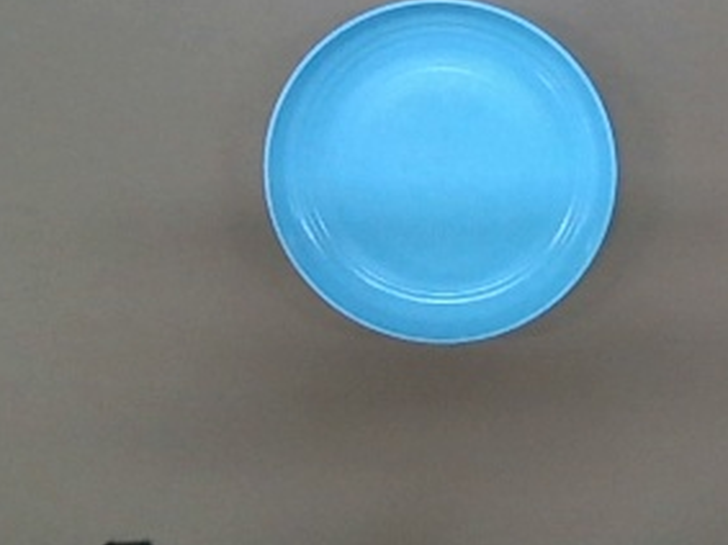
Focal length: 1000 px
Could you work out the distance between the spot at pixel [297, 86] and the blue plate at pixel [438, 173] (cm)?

Estimated: 9 cm.

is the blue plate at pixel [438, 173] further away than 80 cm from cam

No

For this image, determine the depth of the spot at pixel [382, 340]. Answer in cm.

Depth: 61 cm.

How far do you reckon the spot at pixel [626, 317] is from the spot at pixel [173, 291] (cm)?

Around 27 cm.

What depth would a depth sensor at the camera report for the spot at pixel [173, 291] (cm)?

It's roughly 62 cm from the lens.

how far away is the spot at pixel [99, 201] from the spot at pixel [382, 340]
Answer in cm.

Looks like 18 cm.

